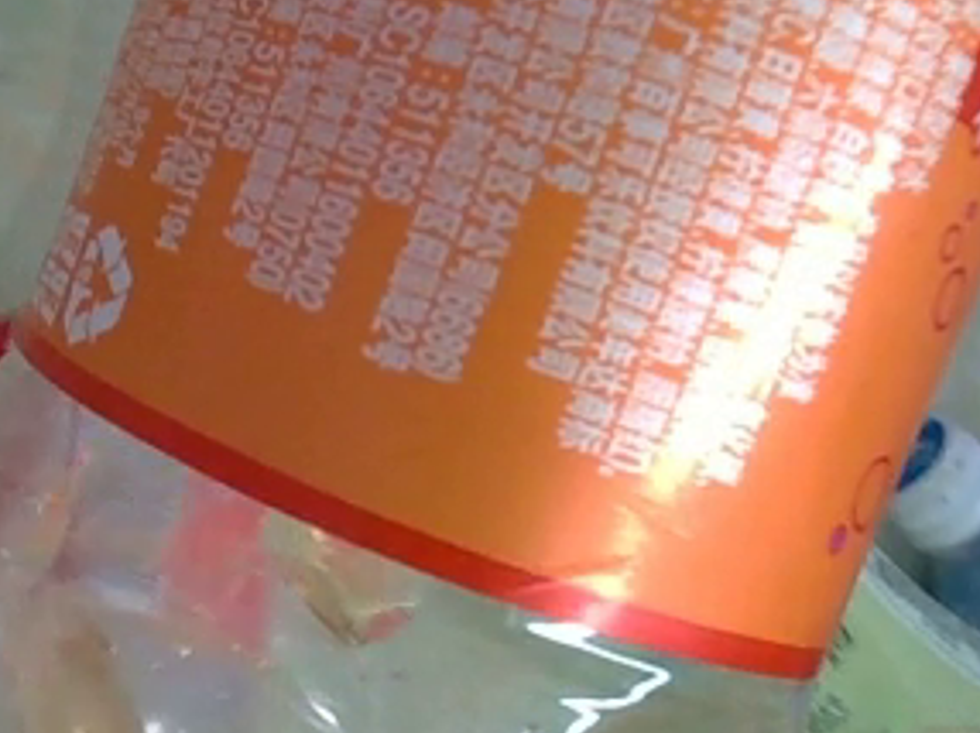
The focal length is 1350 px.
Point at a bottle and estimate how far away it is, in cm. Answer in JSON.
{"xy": [361, 594], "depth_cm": 6.6}
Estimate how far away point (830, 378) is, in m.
0.065
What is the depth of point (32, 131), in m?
0.268
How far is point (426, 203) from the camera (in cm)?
6.3
